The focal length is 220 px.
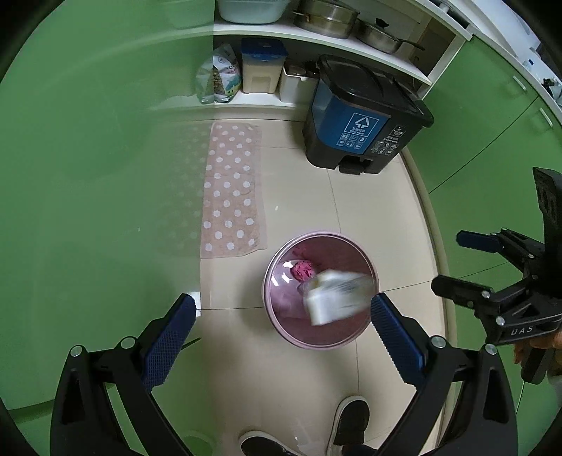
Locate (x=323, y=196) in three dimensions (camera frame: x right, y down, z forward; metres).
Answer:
(0.147, -0.148, 0.777)

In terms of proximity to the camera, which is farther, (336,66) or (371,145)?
(371,145)

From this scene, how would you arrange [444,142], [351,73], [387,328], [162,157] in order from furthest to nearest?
[444,142]
[351,73]
[162,157]
[387,328]

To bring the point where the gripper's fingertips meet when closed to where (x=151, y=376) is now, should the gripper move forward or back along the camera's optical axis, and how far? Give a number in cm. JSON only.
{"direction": "back", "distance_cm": 7.5}

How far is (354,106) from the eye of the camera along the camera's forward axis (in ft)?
1.699

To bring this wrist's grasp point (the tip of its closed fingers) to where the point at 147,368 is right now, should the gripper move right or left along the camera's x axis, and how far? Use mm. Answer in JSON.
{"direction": "left", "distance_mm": 48}

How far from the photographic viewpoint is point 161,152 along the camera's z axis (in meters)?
0.249

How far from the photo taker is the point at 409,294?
2.319 ft

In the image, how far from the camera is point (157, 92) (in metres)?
0.192

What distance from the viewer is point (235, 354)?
545mm

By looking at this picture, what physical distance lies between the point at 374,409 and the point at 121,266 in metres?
0.843

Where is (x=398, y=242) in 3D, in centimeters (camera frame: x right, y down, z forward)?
(45.7, 2.0, 77.4)

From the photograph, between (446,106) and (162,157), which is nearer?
(162,157)

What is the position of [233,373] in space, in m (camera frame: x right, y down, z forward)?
(-0.143, 0.395, 0.523)

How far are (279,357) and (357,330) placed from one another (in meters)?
0.315

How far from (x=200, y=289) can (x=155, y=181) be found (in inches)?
16.03

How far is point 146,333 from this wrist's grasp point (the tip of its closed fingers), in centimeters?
8.3

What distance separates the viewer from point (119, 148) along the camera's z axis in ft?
0.449

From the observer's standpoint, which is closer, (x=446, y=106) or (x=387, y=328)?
(x=387, y=328)

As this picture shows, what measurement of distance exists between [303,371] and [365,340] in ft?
0.747

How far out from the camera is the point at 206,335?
0.548m

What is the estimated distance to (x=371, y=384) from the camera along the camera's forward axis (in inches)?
22.31

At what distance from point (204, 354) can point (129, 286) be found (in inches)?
18.54

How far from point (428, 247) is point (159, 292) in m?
0.978

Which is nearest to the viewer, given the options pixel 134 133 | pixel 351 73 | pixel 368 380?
pixel 134 133

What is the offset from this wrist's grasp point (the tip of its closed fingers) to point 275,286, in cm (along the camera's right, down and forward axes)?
(-1.9, 8.9, 40.7)

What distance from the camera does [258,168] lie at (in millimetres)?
769
